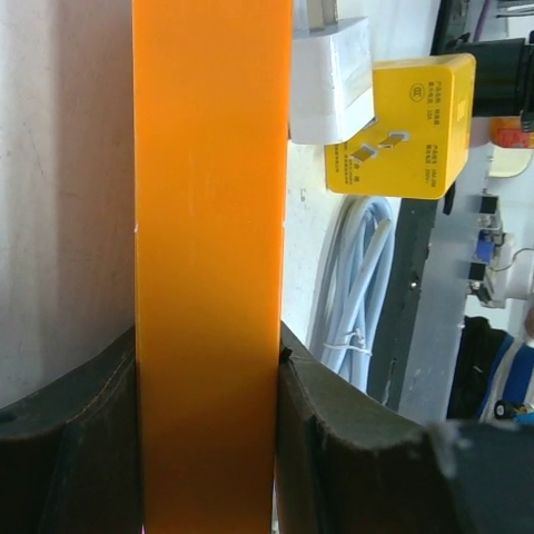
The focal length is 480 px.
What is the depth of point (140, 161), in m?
0.095
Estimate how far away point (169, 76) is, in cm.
9.2
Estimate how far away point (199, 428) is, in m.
0.106
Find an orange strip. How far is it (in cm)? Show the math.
Position in the image: (210, 45)
Endpoints: (136, 267), (282, 267)
Size in pixels = 282 - 136 = 146 px
True size: about 3.0 cm
Distance from the camera = focal length * true size / size in pixels = 480 * 3.0 / 146 = 9.9 cm
